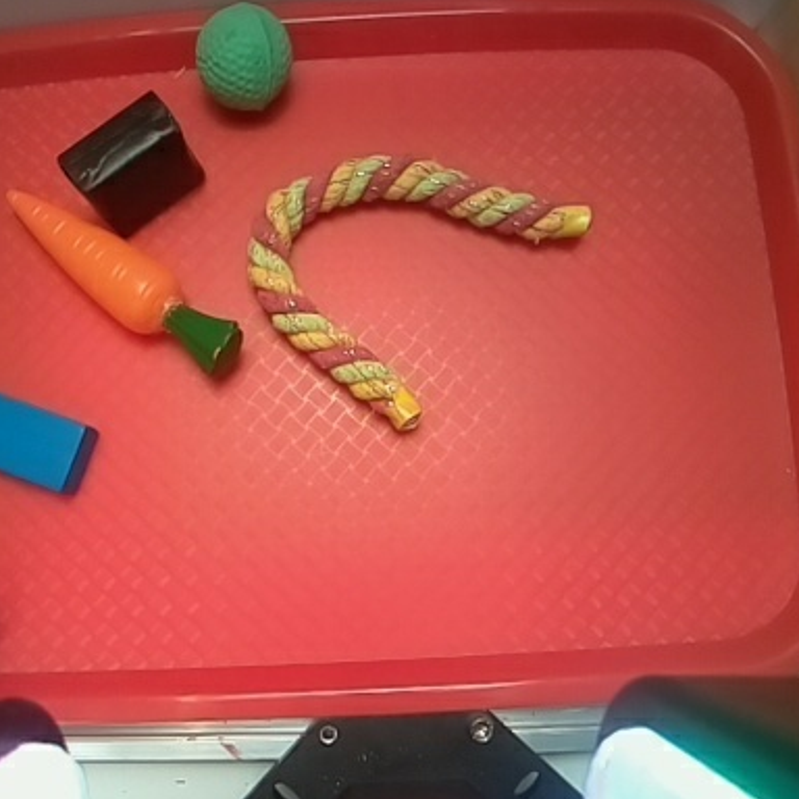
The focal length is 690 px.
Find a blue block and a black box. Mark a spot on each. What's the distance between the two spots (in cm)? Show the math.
Blue block: pixel (17, 437), depth ≈ 27.9 cm
Black box: pixel (132, 165), depth ≈ 26.7 cm
Gap in the image plane ≈ 11.8 cm
Depth gap = 27.9 - 26.7 = 1.2 cm
Straight-line distance = sqrt(gap in the image plane^2 + depth gap^2) = sqrt(11.8^2 + 1.2^2) = 11.9 cm
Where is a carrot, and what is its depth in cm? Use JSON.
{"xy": [109, 279], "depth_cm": 27.9}
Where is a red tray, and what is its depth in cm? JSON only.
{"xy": [723, 400], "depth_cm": 28.4}
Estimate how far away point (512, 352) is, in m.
0.29
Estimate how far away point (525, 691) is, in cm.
26.3
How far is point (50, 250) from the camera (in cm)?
29.0
